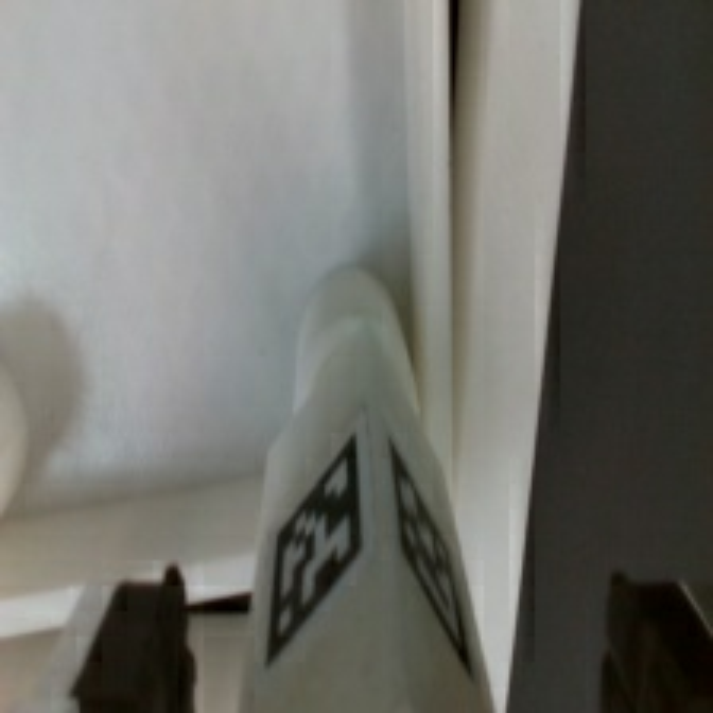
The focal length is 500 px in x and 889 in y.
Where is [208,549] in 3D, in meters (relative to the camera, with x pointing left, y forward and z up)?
(0.047, 0.154, -0.034)

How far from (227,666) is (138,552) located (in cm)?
3.7

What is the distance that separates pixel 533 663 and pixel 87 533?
0.518ft

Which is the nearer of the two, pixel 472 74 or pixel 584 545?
pixel 472 74

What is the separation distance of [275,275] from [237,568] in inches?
1.95

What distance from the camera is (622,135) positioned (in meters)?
0.154

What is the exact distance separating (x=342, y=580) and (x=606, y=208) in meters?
0.120

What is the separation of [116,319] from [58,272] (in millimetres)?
17

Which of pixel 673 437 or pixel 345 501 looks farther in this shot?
pixel 673 437

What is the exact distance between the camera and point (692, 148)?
15.6cm

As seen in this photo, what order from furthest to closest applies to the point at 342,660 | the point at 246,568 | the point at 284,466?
the point at 246,568, the point at 284,466, the point at 342,660

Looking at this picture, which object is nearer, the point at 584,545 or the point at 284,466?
the point at 284,466

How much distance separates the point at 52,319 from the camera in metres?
0.148

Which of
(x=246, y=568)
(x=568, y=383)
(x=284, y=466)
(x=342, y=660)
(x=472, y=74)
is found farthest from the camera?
(x=568, y=383)

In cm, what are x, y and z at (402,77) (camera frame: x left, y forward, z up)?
(-1.2, 14.3, 4.3)

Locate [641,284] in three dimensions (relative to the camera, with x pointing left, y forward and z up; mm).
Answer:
(-91, 164, 12)

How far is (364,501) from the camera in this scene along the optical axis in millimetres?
85

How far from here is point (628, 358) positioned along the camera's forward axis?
16.8 cm

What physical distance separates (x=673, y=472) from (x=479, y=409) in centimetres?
9.2

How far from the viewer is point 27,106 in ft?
0.449

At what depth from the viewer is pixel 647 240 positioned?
0.161 meters

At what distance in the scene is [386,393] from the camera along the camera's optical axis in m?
0.090

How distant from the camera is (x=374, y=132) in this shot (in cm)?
14.5
